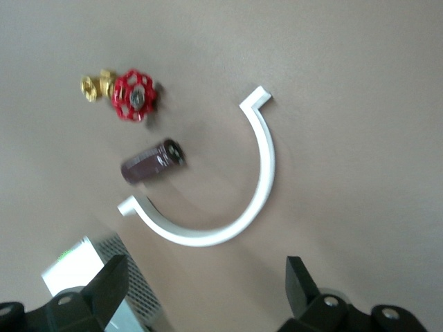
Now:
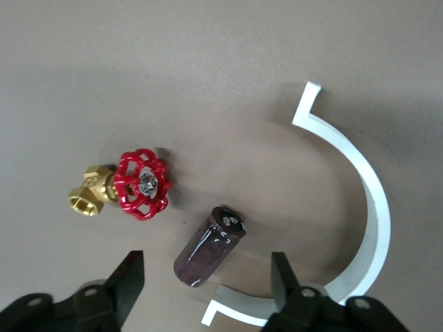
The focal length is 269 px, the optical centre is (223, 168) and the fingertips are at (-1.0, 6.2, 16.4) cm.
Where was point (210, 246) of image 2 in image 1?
[151, 161]
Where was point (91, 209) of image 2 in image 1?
[93, 94]
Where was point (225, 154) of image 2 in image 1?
[196, 109]
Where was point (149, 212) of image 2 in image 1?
[127, 115]
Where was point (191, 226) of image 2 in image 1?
[148, 145]
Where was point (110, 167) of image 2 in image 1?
[119, 74]
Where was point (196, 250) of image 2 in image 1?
[142, 158]
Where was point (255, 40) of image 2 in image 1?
[251, 47]
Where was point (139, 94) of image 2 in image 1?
[166, 40]
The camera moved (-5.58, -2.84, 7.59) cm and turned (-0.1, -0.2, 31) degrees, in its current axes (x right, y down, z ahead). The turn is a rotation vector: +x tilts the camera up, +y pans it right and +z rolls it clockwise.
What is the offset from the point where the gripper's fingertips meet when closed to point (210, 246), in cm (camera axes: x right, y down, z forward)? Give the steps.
Match in image 1: (151, 161)
Lens distortion: small
With the camera's turn undone = (151, 161) rotated by (0.1, 0.2, -31) degrees = (159, 198)
Disparity in x = 159 - 210 = -51 px
Pixels from centre = 159 - 223 = -64 px
Depth = (focal length * move right - pixels from centre * move ahead) / disparity = (269 * (-5.58) - (-64) * 7.59) / (-51) = (-1501.02 - (-485.76)) / (-51) = -1015.26 / (-51) = 19.9 cm
Right of the camera = (x - centre x) * depth / focal length = (210 - 223) * 19.9 / 269 = -1.0 cm
Down from the camera = (y - centre y) * depth / focal length = (246 - 168) * 19.9 / 269 = 5.8 cm
Offset = (right, down, depth) - fingertips = (-1.0, 5.8, 19.9) - (-1.0, 6.2, 16.4) = (0.0, -0.4, 3.5) cm
If I closed now, would that point be between the fingertips? no
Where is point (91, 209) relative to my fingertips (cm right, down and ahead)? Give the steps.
Match in image 1: (93, 94)
Lens distortion: small
With the camera's turn undone = (93, 94) rotated by (0.1, 0.2, -31) degrees = (74, 171)
Disparity in y = 171 - 209 = -38 px
Pixels from centre = 171 - 168 = 3 px
Depth = (focal length * move down - pixels from centre * move ahead) / disparity = (269 * (-2.84) - 3 * 7.59) / (-38) = (-763.96 - 22.77) / (-38) = -786.73 / (-38) = 20.7 cm
Right of the camera = (x - centre x) * depth / focal length = (91 - 223) * 20.7 / 269 = -10.2 cm
Down from the camera = (y - centre y) * depth / focal length = (209 - 168) * 20.7 / 269 = 3.2 cm
Offset = (right, down, depth) - fingertips = (-10.2, 3.2, 20.7) - (-1.0, 6.2, 16.4) = (-9.2, -3.0, 4.3) cm
If I closed now, would that point be between the fingertips? no
